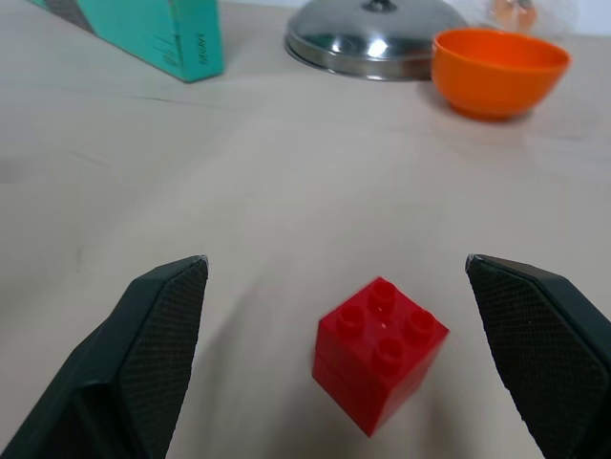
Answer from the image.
The red cube near 381,338 and the surface at 312,28 are 36.4 cm apart.
The surface at 183,385 lies at a distance from the surface at 517,263 of about 8.1 cm.
From the viewpoint of this photo, the red cube near 381,338 is 10.8 cm away.
Taking depth into account, the surface at 517,307 and the surface at 213,424 are 9.7 cm apart.
In this image, the depth of the surface at 517,263 is roughly 8.8 cm.
